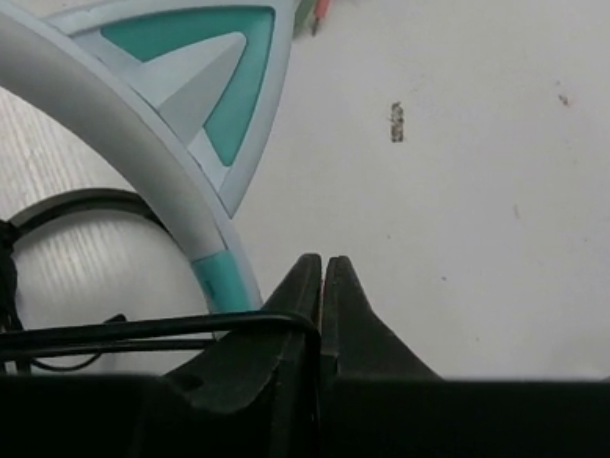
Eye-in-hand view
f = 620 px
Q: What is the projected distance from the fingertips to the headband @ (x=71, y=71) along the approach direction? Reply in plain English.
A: The remaining forward travel before the fingers are even with the headband @ (x=71, y=71) is 0.6 centimetres.
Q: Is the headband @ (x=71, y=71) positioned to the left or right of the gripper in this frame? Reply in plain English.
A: Relative to the end effector, the headband @ (x=71, y=71) falls on the left.
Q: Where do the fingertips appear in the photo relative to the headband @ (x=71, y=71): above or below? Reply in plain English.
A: In the photo, the fingertips are below the headband @ (x=71, y=71).
